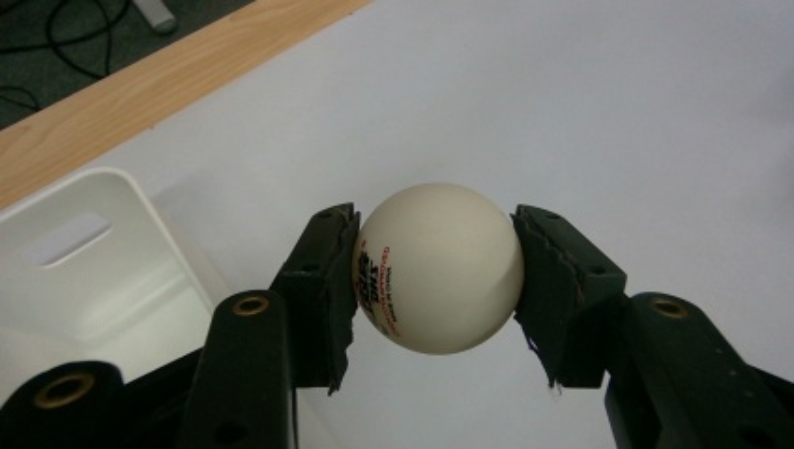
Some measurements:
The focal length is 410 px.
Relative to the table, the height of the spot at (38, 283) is 2 inches.
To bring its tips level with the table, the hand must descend 6 inches.
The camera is 10 inches above the table.
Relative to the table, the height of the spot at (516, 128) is 0 inches.
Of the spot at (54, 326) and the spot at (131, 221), the spot at (54, 326) is lower.
